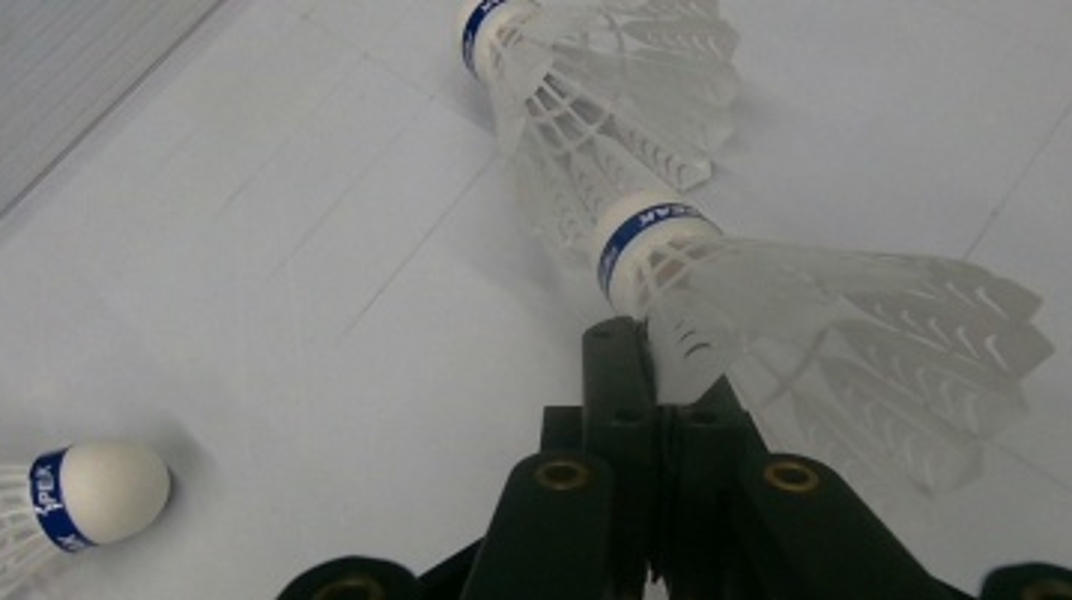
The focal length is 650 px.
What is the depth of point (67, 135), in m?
0.211
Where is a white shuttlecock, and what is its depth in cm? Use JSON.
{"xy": [607, 76], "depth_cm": 16.6}
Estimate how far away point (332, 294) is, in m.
0.182
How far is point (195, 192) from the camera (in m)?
0.198
